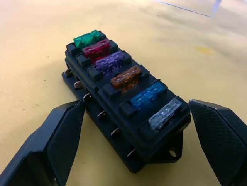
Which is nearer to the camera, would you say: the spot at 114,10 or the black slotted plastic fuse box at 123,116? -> The black slotted plastic fuse box at 123,116.
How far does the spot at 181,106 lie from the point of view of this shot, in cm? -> Approx. 9.3 cm.
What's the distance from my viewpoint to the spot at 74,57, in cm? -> Approx. 11.6 cm.
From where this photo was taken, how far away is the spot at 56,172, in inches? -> Approx. 2.4 in.
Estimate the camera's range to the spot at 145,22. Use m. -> Approx. 0.203 m.
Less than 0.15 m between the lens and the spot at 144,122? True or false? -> True.
